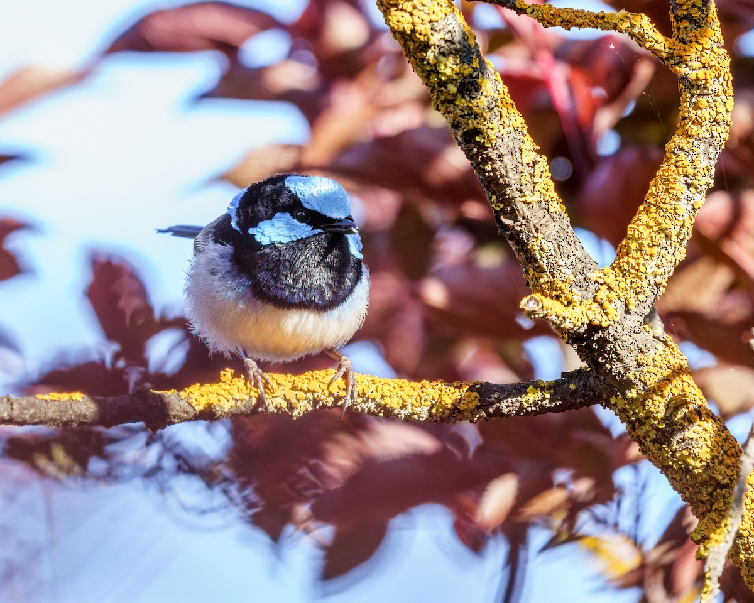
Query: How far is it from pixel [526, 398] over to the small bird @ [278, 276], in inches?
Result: That's roughly 3.9 inches.
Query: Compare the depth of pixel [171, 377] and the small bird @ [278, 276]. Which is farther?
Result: My answer is the small bird @ [278, 276].
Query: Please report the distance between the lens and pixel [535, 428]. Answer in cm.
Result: 20.6 centimeters.
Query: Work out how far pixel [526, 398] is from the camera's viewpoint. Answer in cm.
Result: Roughly 19.0 centimeters from the viewpoint.
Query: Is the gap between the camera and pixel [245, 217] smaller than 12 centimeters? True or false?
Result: False
